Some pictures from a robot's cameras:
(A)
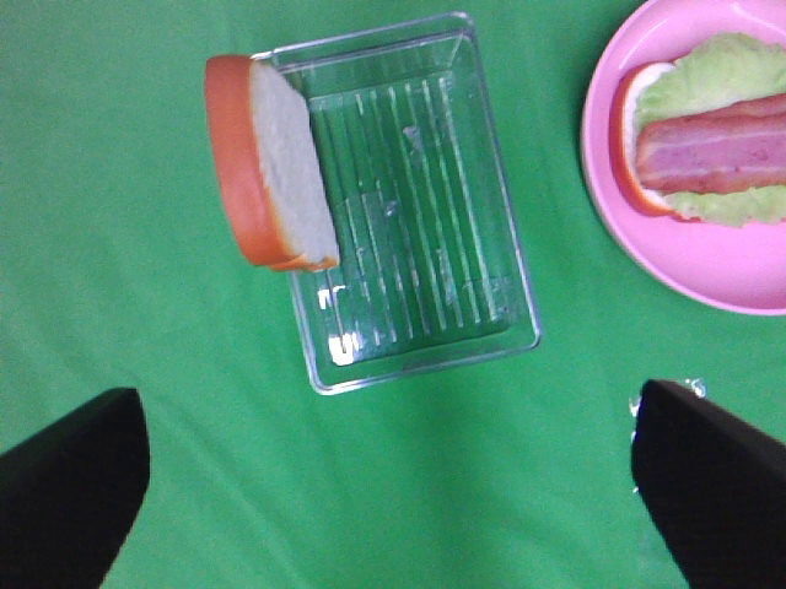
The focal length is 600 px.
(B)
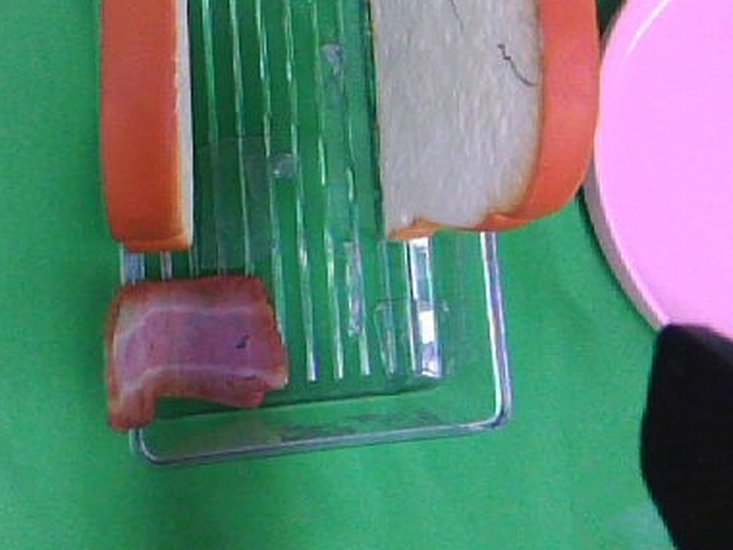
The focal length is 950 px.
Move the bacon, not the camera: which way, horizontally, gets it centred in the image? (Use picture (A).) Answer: left
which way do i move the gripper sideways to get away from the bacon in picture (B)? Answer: right
